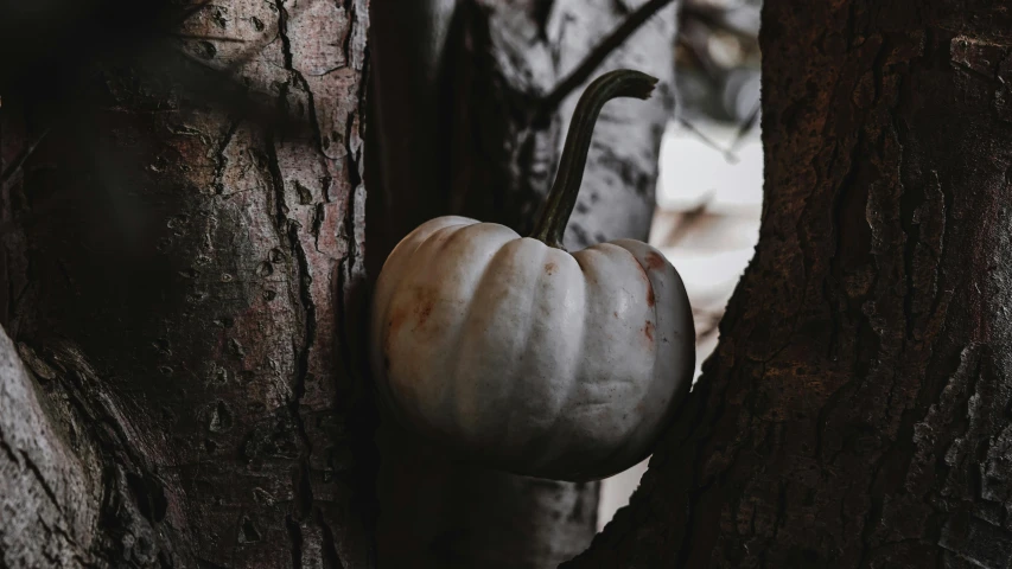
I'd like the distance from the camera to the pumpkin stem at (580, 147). 21.1 in.
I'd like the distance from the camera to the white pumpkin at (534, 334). 18.9 in.
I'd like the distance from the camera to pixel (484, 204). 26.6 in.
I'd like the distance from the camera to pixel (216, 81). 18.3 in.
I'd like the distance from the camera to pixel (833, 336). 19.1 in.
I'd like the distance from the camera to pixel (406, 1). 26.5 in.
